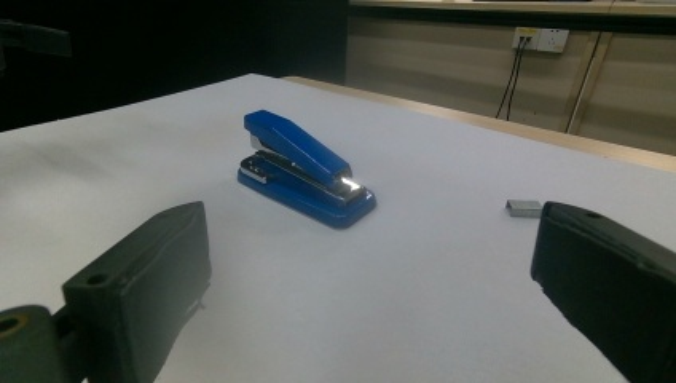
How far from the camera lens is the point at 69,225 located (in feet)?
0.90

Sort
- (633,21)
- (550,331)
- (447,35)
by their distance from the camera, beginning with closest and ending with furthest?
(550,331) → (633,21) → (447,35)

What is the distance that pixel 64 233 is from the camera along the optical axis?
26.4 cm

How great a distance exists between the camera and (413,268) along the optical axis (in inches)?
8.81

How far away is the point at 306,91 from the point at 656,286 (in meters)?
0.56

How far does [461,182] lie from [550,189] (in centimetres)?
7.6

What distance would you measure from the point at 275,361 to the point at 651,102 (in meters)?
1.51

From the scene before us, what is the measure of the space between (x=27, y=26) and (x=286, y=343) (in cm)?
38.5

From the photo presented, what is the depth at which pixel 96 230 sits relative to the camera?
267mm

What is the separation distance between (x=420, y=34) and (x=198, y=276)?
5.280 ft

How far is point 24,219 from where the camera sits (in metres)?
0.28

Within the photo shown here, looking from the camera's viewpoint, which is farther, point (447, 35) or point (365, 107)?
point (447, 35)

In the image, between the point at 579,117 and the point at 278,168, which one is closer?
the point at 278,168

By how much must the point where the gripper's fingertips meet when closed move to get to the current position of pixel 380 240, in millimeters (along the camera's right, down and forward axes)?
(22, 29, 137)

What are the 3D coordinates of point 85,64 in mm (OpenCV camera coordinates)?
(-539, -270, 734)

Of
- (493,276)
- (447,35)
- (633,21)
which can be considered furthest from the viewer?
(447,35)

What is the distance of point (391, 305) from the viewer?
0.655ft

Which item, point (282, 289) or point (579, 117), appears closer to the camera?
point (282, 289)

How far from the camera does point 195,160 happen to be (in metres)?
0.37

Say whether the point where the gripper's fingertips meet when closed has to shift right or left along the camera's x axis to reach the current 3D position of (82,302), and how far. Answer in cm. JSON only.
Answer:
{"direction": "left", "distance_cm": 5.0}

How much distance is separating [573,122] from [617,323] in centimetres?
152.9

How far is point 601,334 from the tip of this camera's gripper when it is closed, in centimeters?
6.6

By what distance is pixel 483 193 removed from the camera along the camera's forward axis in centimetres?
29.8

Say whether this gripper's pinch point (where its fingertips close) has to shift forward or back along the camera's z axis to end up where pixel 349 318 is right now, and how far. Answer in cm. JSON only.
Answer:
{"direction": "forward", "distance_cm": 8.0}

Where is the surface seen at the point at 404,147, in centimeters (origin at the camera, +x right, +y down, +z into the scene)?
(7.3, -4.8, 38.1)

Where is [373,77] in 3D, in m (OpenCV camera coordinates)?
(0.179, -0.559, 1.706)

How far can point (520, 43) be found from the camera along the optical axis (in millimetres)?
1281
